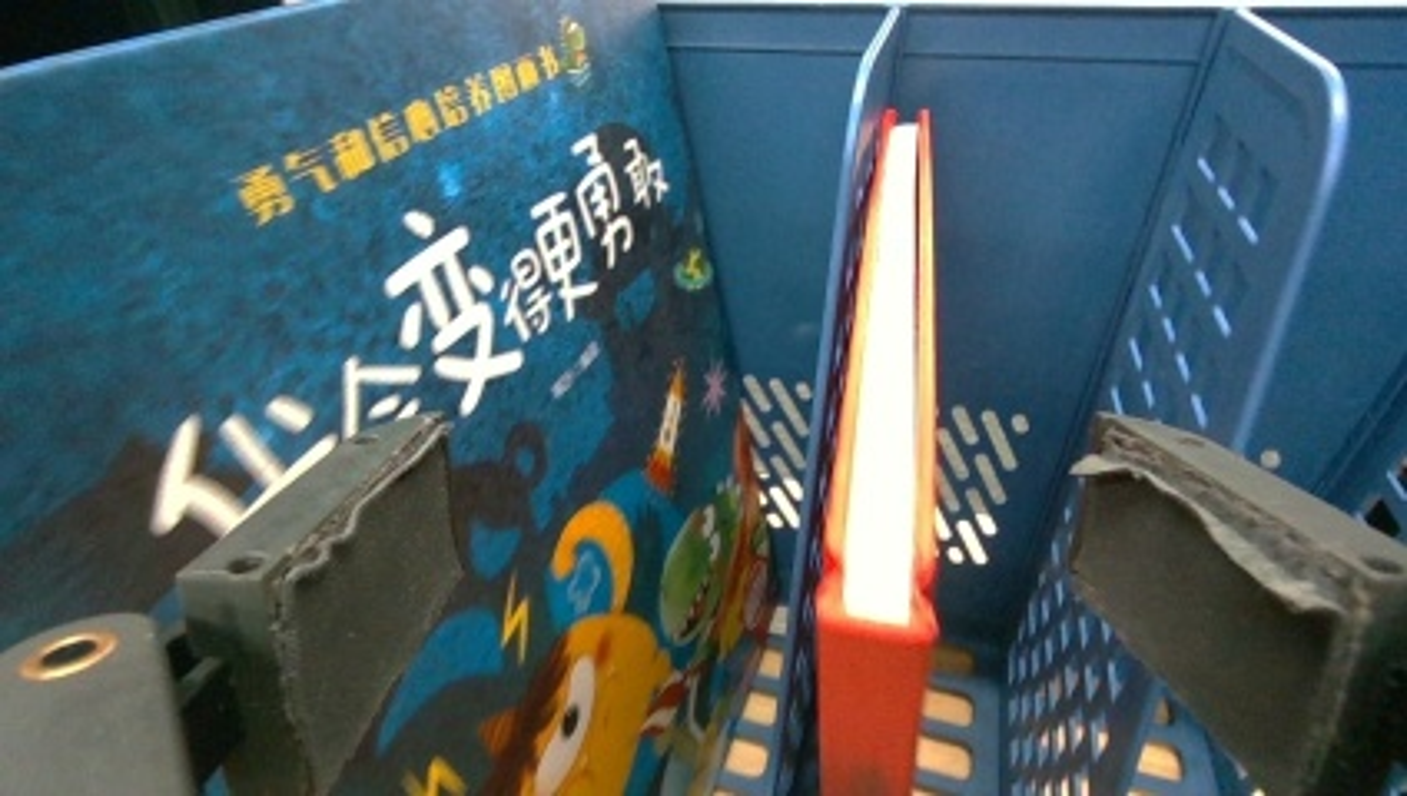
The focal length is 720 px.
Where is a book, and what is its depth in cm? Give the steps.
Location: (877, 618)
Endpoints: (837, 451), (934, 451)
Size in the image = 934 - 837 = 97 px
Physical size ≈ 1.0 cm
Depth = focal length × physical size / size in the image = 720 × 1.0 / 97 = 7.4 cm
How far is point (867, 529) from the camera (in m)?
0.07
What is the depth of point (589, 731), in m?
0.20
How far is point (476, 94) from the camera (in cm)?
14.7
